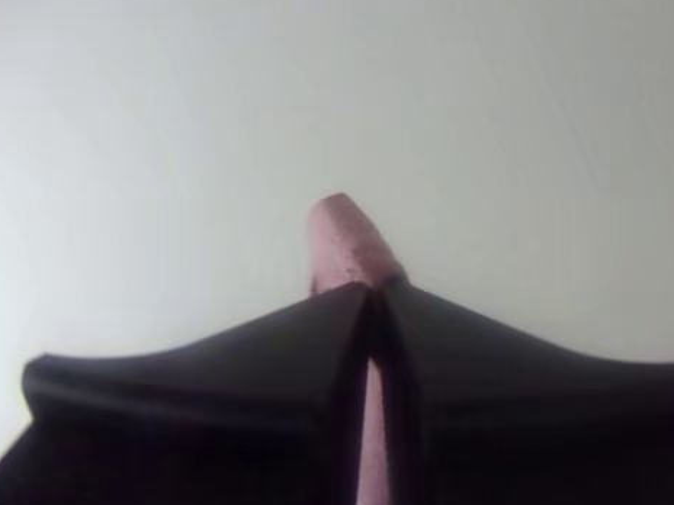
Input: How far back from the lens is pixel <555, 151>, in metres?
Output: 0.541 metres
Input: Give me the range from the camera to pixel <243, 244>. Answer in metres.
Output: 0.619 metres
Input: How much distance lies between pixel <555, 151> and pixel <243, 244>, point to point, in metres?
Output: 0.397 metres
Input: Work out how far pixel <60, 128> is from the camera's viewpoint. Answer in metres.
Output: 0.660 metres
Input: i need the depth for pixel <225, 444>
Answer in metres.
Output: 0.042 metres
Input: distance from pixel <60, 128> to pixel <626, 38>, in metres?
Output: 0.808 metres
